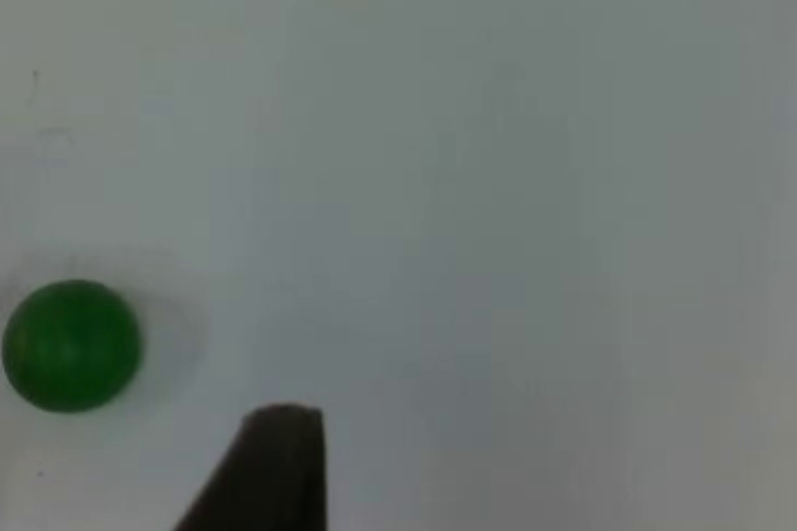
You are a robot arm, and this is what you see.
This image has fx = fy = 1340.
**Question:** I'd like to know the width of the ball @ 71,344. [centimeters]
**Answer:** 4.6

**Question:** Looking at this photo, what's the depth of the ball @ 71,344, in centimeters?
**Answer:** 43.3

